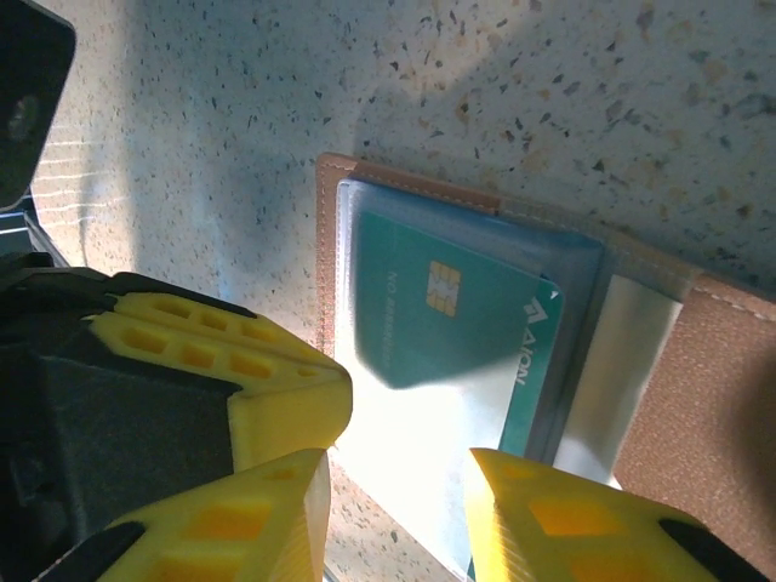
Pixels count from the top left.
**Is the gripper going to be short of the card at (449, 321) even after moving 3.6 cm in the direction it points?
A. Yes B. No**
B

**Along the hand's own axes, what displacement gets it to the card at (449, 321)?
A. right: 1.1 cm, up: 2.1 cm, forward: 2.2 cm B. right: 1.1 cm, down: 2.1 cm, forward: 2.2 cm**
A

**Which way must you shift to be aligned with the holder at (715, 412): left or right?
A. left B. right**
B

